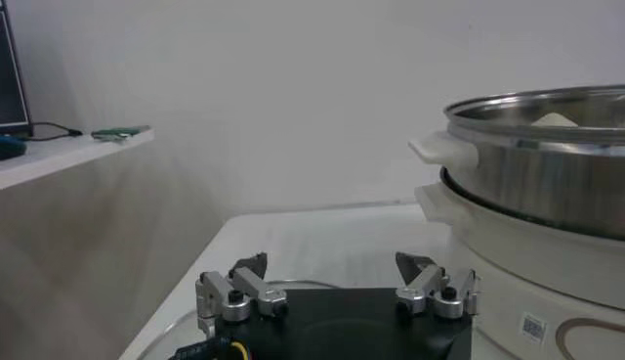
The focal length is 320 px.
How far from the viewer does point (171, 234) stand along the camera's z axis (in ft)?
2.511

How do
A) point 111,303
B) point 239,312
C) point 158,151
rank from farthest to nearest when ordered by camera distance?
point 111,303 → point 158,151 → point 239,312

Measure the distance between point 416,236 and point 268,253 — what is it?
24.8 centimetres

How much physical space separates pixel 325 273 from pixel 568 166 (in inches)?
12.77

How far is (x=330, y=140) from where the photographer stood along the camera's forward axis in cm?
65.3

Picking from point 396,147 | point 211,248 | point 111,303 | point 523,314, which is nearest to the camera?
point 523,314

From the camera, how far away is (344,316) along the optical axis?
0.488ft

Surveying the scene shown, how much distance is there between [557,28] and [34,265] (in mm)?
1274

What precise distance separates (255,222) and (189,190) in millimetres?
178

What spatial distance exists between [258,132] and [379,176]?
0.871 feet

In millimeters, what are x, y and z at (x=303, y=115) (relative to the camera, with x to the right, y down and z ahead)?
(-19, -138, 641)

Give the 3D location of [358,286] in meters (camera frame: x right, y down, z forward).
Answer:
(0.061, 0.133, 0.428)

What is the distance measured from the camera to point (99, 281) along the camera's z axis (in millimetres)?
833

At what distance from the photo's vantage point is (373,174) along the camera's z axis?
668 millimetres

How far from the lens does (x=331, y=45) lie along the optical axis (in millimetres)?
591

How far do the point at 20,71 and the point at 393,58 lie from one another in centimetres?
67.5

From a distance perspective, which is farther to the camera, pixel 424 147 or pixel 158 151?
pixel 158 151

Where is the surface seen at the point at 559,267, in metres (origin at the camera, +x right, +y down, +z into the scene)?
(0.184, 0.061, 0.238)

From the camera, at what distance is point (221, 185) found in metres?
0.710

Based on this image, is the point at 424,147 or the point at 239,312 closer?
the point at 239,312

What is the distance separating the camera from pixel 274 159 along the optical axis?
67.8 centimetres

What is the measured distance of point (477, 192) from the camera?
0.930 feet
